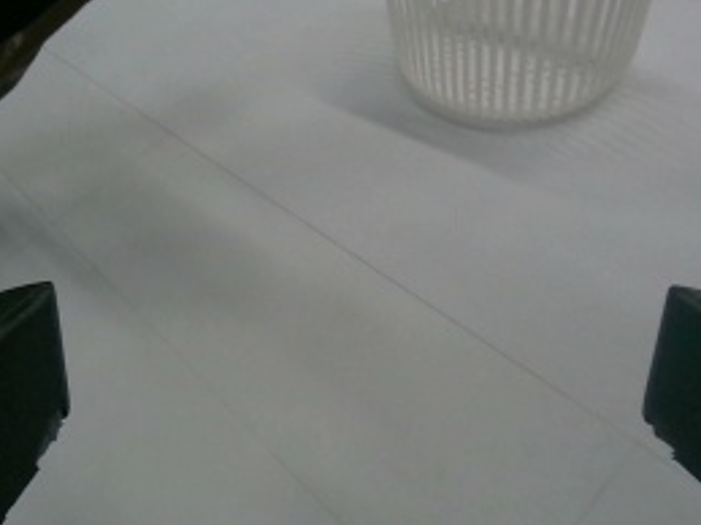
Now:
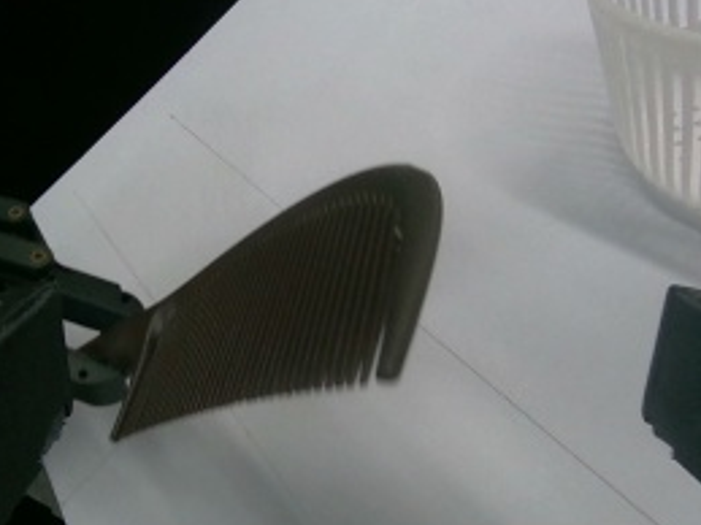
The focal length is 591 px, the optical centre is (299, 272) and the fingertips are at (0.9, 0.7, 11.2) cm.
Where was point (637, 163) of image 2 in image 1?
[410, 78]
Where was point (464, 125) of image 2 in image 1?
[294, 60]
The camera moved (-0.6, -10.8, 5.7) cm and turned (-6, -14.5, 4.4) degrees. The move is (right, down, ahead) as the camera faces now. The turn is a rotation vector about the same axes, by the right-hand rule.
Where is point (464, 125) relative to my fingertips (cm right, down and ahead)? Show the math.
In image 1: (294, 60)
Lens distortion: small
Corrected for the turn = (294, 60) rotated by (6, 14.5, -4.4) degrees = (429, -25)
Disparity in y = -25 − 125 = -150 px
Pixels from centre = -25 − 272 = -297 px
Depth = (focal length × move down − pixels from centre × move ahead) ÷ disparity = (591 × (-10.8) − (-297) × 5.7) ÷ (-150) = (-6382.8 − (-1692.9)) ÷ (-150) = -4689.9 ÷ (-150) = 31.3 cm
Right of the camera = (x − centre x) × depth ÷ focal length = (464 − 299) × 31.3 ÷ 591 = 8.7 cm
Down from the camera = (y − centre y) × depth ÷ focal length = (125 − 272) × 31.3 ÷ 591 = -7.8 cm
Offset = (right, down, depth) − fingertips = (8.7, -7.8, 31.3) − (0.9, 0.7, 11.2) = (7.8, -8.5, 20.1) cm
Would the fingertips close on that exact spot? no
